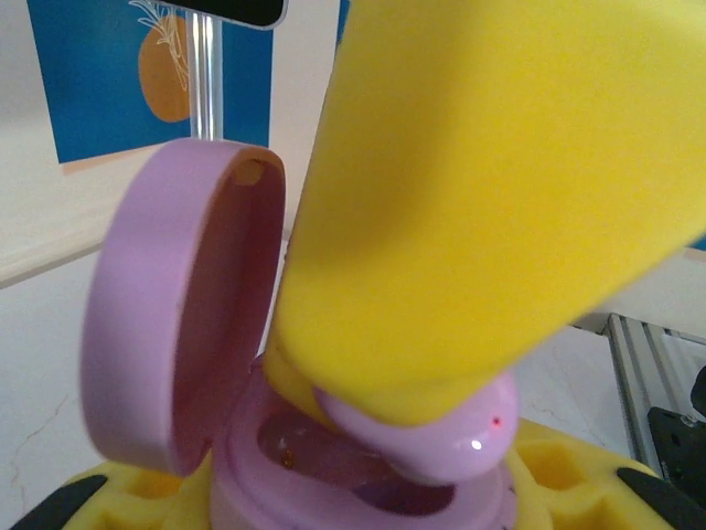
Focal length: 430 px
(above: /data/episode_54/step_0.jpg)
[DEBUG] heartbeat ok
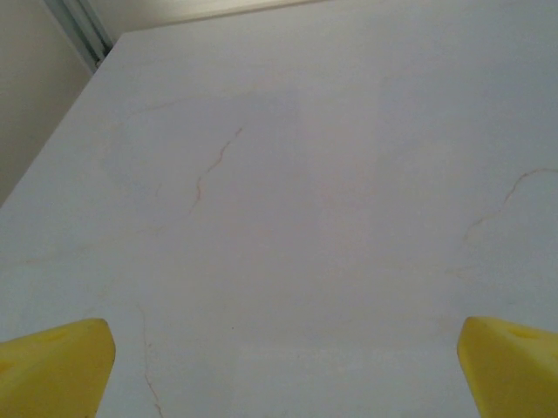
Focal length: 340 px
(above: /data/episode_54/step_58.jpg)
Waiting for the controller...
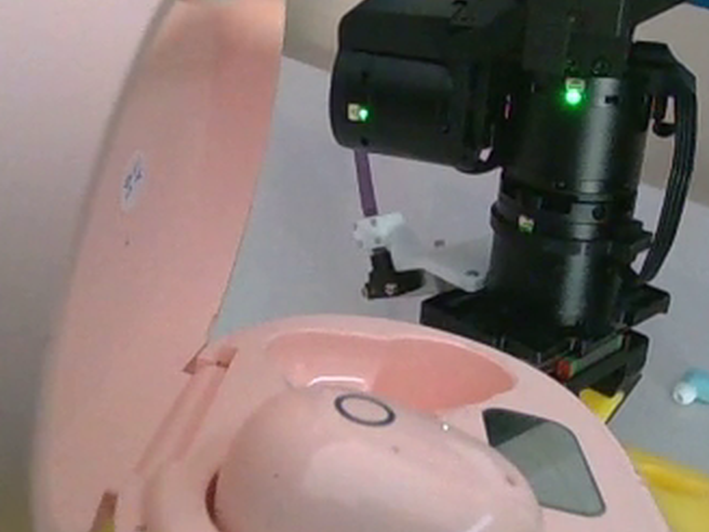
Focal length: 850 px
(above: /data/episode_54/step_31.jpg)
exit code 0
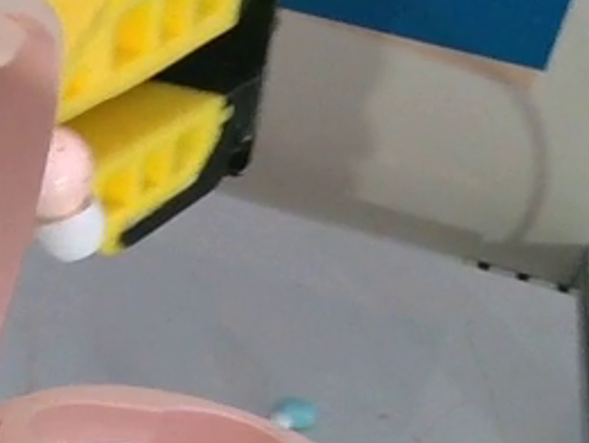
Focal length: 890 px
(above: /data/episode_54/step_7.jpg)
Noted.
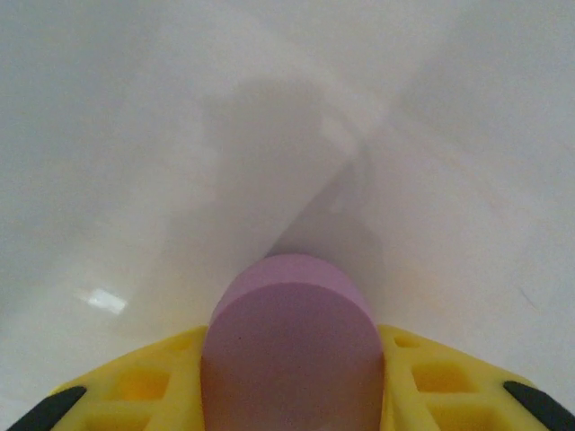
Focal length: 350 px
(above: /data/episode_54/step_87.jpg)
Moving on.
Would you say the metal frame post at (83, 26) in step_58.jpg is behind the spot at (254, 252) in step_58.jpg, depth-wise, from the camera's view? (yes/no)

Yes

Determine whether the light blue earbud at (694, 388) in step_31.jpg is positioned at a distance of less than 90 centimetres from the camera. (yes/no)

Yes

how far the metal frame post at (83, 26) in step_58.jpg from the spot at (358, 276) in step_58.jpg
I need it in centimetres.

About 48.8 centimetres

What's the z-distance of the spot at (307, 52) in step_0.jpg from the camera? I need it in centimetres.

About 68.3 centimetres

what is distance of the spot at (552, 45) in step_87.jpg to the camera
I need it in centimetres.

About 8.8 centimetres

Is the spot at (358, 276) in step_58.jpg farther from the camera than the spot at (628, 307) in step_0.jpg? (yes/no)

No

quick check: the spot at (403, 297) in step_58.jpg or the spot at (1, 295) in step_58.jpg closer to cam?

The spot at (403, 297) in step_58.jpg

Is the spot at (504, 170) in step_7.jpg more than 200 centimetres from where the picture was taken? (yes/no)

No

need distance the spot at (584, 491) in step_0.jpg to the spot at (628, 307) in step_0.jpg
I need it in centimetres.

About 69.1 centimetres

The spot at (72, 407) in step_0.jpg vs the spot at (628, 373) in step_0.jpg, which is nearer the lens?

The spot at (72, 407) in step_0.jpg

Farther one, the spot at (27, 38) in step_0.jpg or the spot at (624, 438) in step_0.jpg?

The spot at (27, 38) in step_0.jpg

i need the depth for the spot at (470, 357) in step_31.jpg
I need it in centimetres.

About 8.9 centimetres

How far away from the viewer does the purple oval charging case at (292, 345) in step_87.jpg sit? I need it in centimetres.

About 6.9 centimetres

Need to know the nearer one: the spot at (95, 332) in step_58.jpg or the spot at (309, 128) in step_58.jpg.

The spot at (95, 332) in step_58.jpg

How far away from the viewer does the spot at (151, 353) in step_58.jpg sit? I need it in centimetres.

About 19.1 centimetres

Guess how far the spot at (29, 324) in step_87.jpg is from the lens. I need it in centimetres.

About 9.5 centimetres

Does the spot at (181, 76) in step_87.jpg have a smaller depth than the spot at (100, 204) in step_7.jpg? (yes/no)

Yes

